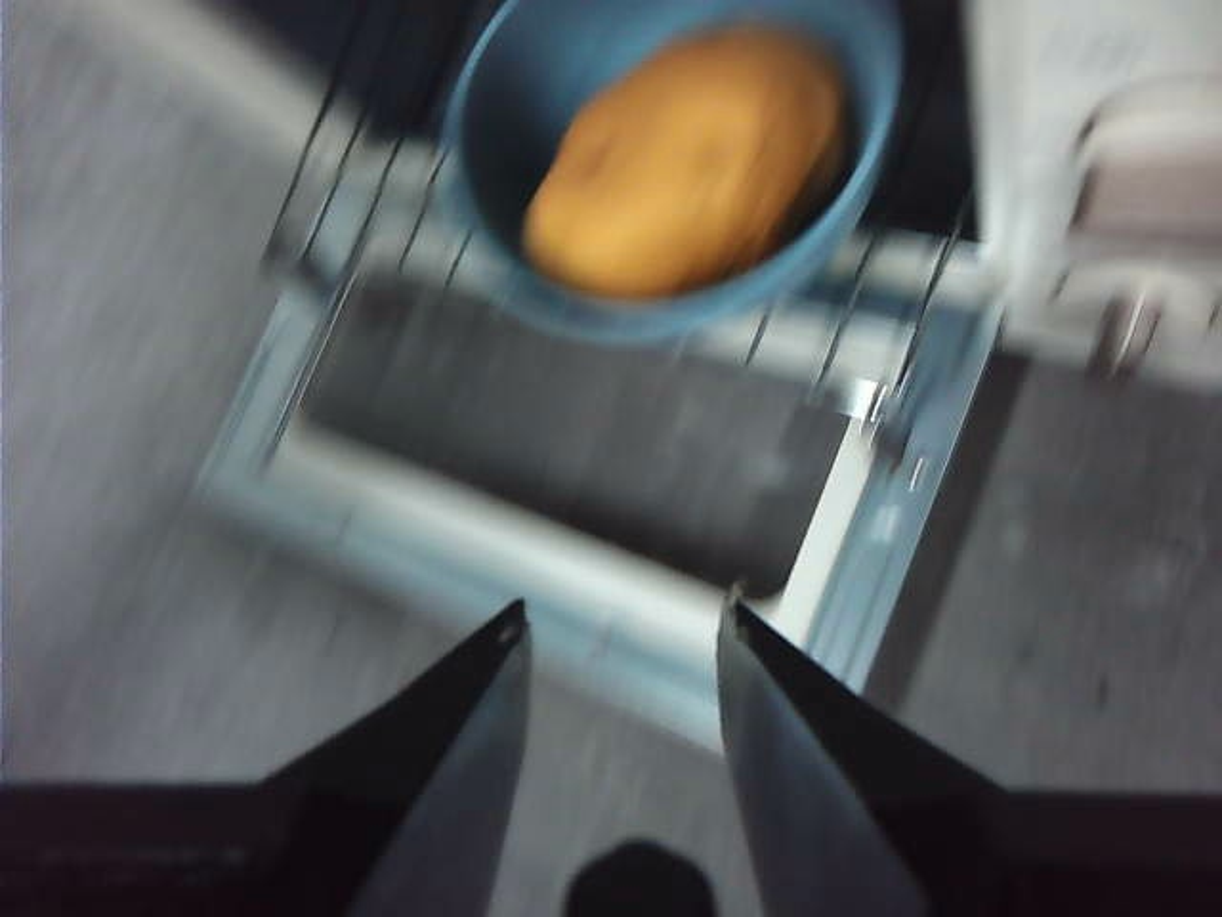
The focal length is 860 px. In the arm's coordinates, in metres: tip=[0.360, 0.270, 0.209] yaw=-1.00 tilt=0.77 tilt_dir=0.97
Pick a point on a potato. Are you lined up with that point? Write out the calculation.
Potato: at (684, 172)
Going straight down, the gripper lands at: (811, 693)
Offset right in the picture ≈ -0.002 m
Offset up in the picture ≈ 0.114 m
Picture right, in the arm's axes = (cos(yaw), sin(yaw)) = (cos(-1.00), sin(-1.00)) = (0.540, -0.841)
Picture up, in the arm's axes = (-sin(yaw), cos(yaw)) = (0.841, 0.540)
Move = offset right × picture right + offset up × picture up = -0.002 × (0.540, -0.841) + 0.114 × (0.841, 0.540) = (0.095, 0.063) m
Target = tip + move = (0.360, 0.270) + (0.095, 0.063) = (0.455, 0.333) m
Distance to move = √(0.095² + 0.063²) = 0.114 m
Lined up (within 0.02 m)? 0.114 ≥ 0.02, so no
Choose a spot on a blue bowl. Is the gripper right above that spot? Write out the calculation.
Blue bowl: at (545, 56)
Going straight down, the gripper lands at: (811, 693)
Offset right in the picture ≈ -0.051 m
Offset up in the picture ≈ 0.183 m
Picture right, in the arm's axes = (cos(yaw), sin(yaw)) = (cos(-1.00), sin(-1.00)) = (0.540, -0.841)
Picture up, in the arm's axes = (-sin(yaw), cos(yaw)) = (0.841, 0.540)
Move = offset right × picture right + offset up × picture up = -0.051 × (0.540, -0.841) + 0.183 × (0.841, 0.540) = (0.126, 0.142) m
Target = tip + move = (0.360, 0.270) + (0.126, 0.142) = (0.486, 0.412) m
Distance to move = √(0.126² + 0.142²) = 0.190 m
Lined up (within 0.02 m)? 0.190 ≥ 0.02, so no
